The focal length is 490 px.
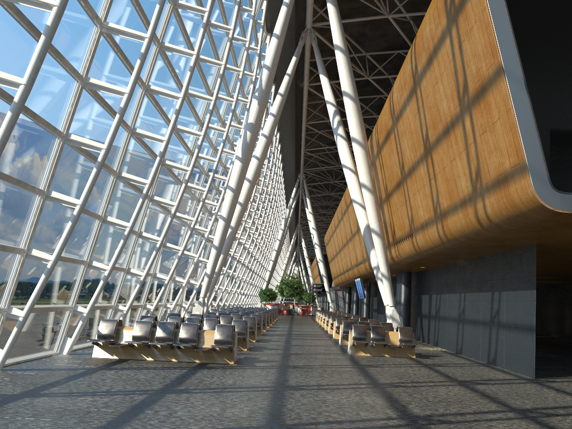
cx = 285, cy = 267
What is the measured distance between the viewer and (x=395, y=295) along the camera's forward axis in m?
26.8

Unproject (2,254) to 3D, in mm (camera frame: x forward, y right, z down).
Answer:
(8441, -4859, -222)

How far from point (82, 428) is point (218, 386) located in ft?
10.1

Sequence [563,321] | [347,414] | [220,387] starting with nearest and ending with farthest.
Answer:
[347,414] < [220,387] < [563,321]

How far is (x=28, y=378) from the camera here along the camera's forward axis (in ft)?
27.0

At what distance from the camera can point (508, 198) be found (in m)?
8.52

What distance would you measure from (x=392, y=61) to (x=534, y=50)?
69.1ft

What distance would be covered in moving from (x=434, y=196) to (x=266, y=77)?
8.60 m

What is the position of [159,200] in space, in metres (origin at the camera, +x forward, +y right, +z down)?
(14.43, -3.71, -1.97)

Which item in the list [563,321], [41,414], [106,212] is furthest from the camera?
[563,321]

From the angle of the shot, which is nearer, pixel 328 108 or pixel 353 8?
pixel 328 108

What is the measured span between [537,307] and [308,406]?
30.4 metres

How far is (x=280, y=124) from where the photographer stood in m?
35.2

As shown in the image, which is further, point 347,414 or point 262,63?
point 262,63

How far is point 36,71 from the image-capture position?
6388 millimetres

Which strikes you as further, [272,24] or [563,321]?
[563,321]

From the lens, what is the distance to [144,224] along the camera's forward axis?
14865 millimetres

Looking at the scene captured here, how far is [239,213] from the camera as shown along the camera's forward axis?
2091 centimetres

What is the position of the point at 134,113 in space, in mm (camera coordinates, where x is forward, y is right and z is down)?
(11859, -3652, -3716)

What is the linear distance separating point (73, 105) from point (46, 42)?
290 cm

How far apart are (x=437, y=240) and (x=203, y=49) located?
30.5ft

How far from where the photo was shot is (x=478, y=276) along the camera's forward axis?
1472 centimetres

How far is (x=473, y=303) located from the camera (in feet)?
49.3
